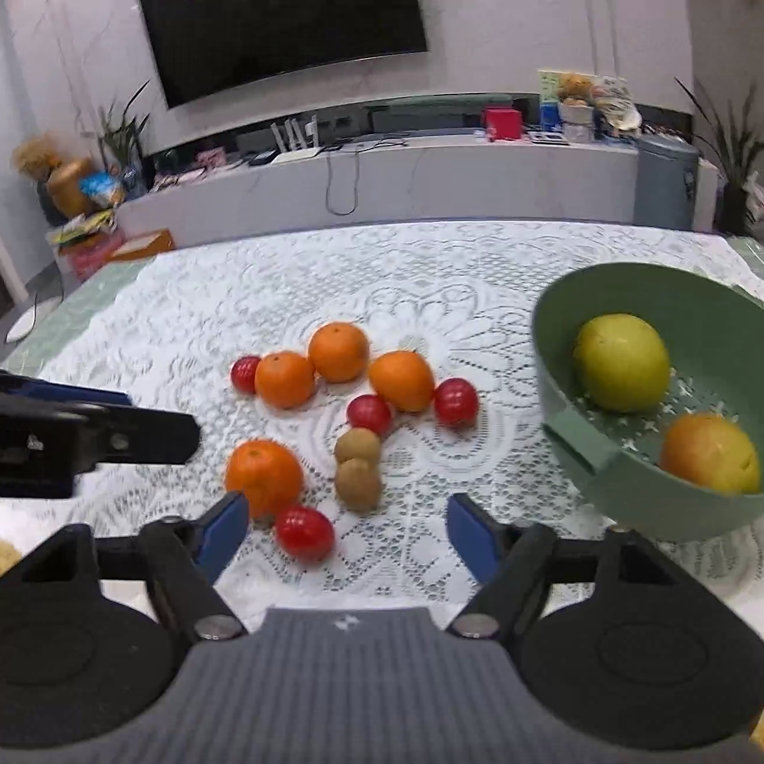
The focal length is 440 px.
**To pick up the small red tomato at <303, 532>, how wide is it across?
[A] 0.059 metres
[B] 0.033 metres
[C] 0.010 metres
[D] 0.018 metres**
[B]

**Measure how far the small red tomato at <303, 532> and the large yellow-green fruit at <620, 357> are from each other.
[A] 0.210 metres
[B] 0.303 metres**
[A]

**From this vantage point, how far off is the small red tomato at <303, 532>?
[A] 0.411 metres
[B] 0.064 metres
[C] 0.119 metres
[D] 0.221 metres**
[D]

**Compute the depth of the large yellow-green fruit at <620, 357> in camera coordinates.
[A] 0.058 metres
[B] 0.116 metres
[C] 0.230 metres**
[C]

